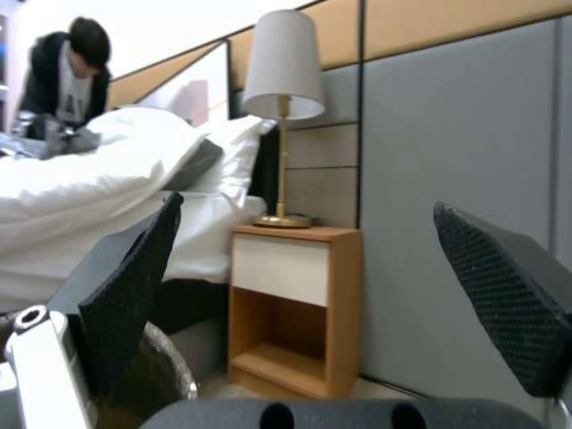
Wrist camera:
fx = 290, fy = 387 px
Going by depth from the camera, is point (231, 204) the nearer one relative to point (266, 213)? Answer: Yes.
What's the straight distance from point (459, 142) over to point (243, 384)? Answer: 93.9 centimetres.
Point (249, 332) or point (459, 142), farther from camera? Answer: Point (249, 332).
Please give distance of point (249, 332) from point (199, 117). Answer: 81.9 centimetres.
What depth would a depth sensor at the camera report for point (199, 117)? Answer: 143.4 centimetres.
